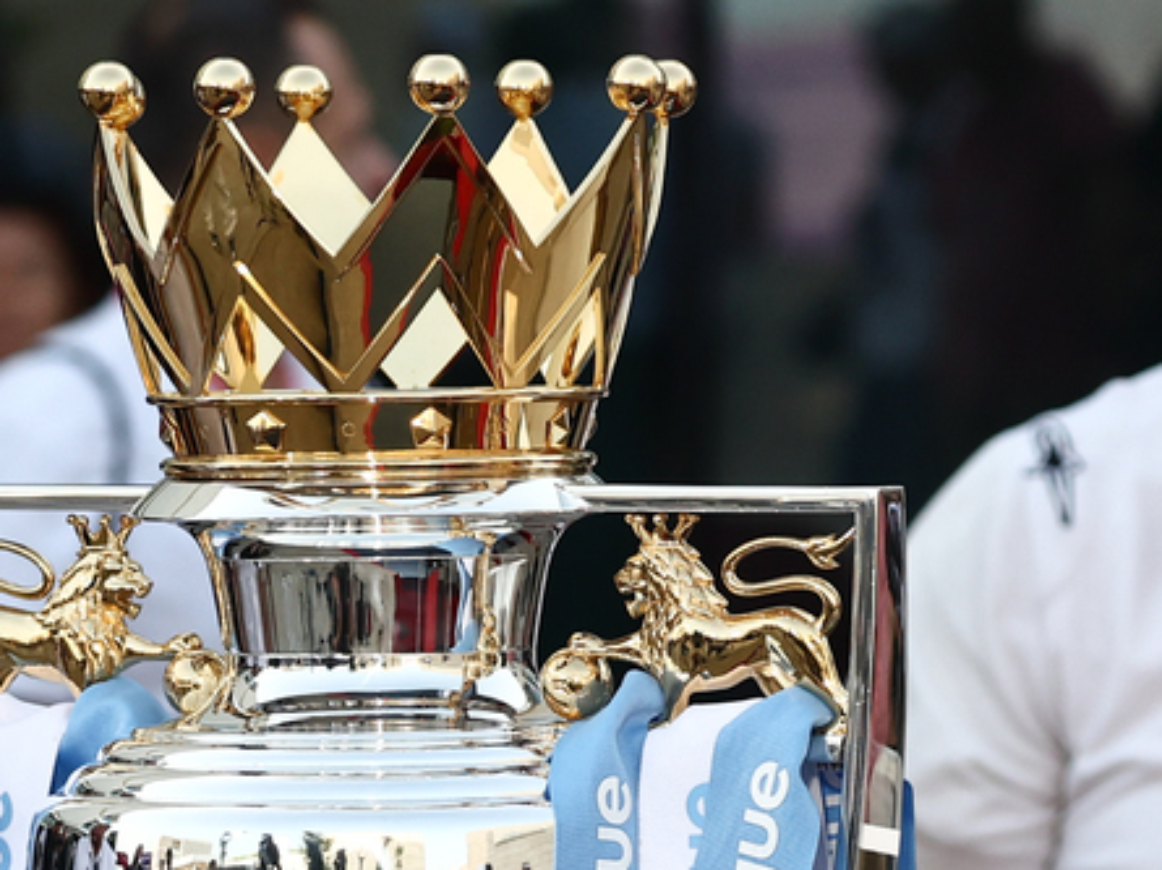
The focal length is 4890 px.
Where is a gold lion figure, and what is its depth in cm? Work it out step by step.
Position in the image: (706, 625)
Opposite edges: (549, 659), (839, 602)
Size in pixels = √((839 − 549)² + (659 − 602)²) = 296 px
Actual size ≈ 13.9 cm
Depth = focal length × actual size / size in pixels = 4890 × 13.9 / 296 = 229.6 cm
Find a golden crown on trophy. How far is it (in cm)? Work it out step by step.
Position in the image: (379, 280)
Opposite edges: (124, 296), (641, 259)
Size in pixels = √((641 − 124)² + (296 − 259)²) = 518 px
Actual size ≈ 23.8 cm
Depth = focal length × actual size / size in pixels = 4890 × 23.8 / 518 = 224.7 cm
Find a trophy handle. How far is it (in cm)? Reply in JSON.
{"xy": [860, 821], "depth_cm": 226.4}
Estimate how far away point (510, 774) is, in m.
2.23
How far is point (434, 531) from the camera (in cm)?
225.5
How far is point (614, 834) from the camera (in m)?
2.22
